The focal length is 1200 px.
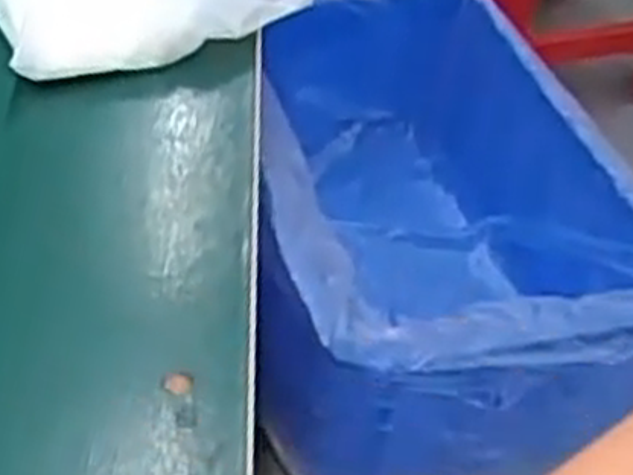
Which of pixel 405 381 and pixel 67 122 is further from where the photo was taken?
pixel 405 381

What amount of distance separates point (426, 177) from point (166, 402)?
137.4cm

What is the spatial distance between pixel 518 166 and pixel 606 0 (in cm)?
70.3

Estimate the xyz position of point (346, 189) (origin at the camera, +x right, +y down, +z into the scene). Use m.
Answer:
(0.042, -0.071, 1.798)

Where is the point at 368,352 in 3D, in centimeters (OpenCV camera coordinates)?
(4.7, 10.7, 116.5)

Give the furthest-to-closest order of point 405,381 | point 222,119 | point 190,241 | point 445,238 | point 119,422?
point 445,238 > point 405,381 > point 222,119 > point 190,241 > point 119,422

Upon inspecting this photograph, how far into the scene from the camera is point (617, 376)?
1242 mm

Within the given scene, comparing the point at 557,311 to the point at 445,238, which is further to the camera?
the point at 445,238

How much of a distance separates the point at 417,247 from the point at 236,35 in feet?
3.542

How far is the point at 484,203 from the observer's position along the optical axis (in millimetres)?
1726

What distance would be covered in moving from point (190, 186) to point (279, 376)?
2.215ft

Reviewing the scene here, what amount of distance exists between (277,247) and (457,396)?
23.0cm

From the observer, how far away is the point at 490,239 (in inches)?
66.40

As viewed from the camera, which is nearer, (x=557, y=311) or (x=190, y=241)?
(x=190, y=241)

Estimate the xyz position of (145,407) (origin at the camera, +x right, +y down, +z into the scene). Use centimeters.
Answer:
(-6.5, 6.4, 45.7)

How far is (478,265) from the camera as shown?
1.663m

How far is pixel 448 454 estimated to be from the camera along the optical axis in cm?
128.5

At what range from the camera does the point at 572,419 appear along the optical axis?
4.182ft

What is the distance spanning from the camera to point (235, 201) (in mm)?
545

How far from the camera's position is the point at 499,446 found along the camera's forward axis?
50.51 inches

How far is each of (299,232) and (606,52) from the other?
2.709 feet

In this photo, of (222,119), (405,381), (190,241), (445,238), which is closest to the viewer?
(190,241)

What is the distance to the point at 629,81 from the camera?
2031 millimetres
